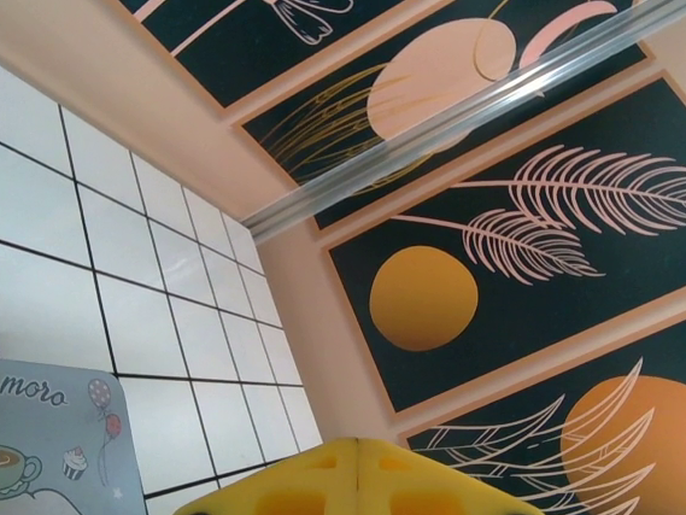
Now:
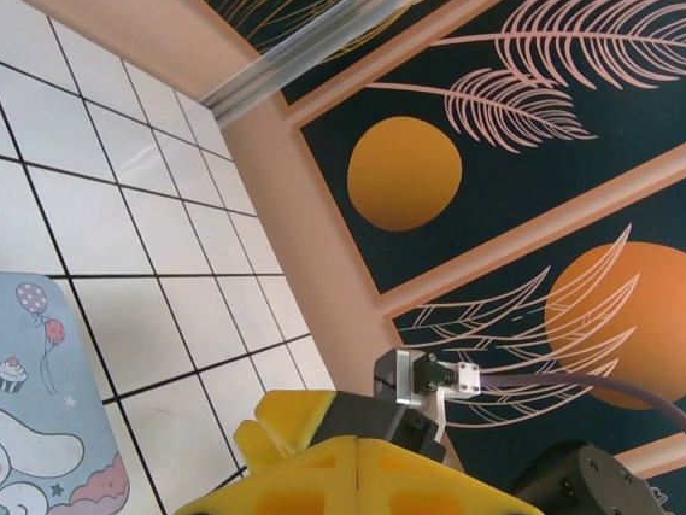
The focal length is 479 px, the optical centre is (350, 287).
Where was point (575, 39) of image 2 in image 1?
[580, 189]
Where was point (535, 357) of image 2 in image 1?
[553, 489]
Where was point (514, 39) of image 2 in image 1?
[525, 186]
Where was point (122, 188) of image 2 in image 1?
[169, 296]
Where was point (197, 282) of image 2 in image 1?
[224, 388]
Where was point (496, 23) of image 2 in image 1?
[509, 172]
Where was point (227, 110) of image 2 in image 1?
[263, 230]
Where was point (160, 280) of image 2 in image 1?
[193, 384]
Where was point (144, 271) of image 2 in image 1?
[179, 374]
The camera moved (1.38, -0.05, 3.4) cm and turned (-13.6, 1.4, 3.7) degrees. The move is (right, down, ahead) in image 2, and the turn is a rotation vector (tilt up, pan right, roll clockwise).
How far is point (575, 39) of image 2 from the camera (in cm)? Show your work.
Same point in image 1: (580, 189)
Lens distortion: small
Corrected for the turn = (580, 189) rotated by (13.6, -1.4, -3.7) degrees = (574, 48)
Shift in y = 48 − 39 = 9 px, too small to triangulate
Depth ≈ 66.2 cm
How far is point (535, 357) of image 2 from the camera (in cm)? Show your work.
Same point in image 1: (553, 489)
Lens distortion: small
Corrected for the turn = (553, 489) rotated by (13.6, -1.4, -3.7) degrees = (535, 352)
Shift in y = 352 − 357 = -5 px, too small to triangulate
Depth ≈ 69.0 cm
